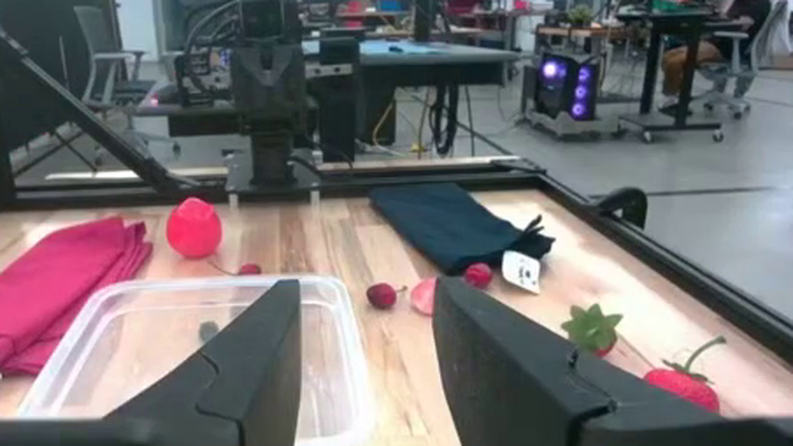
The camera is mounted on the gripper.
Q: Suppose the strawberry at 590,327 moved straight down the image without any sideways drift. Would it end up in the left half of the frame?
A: no
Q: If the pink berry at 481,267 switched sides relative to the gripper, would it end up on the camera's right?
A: no
